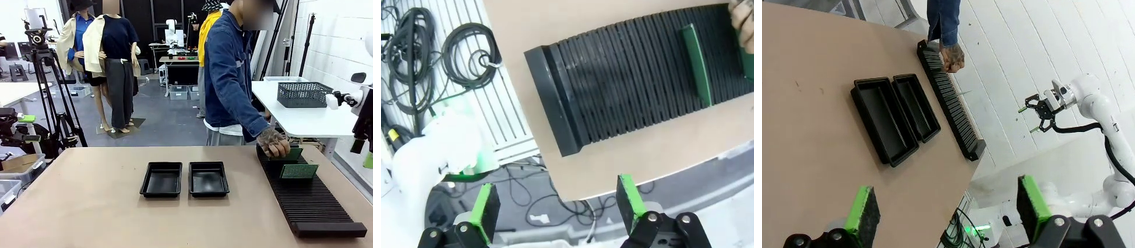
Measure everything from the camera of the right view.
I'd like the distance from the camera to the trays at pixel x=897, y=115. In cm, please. Estimated at 62.1 cm.
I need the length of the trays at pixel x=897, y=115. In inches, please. My estimate is 7.5 in.
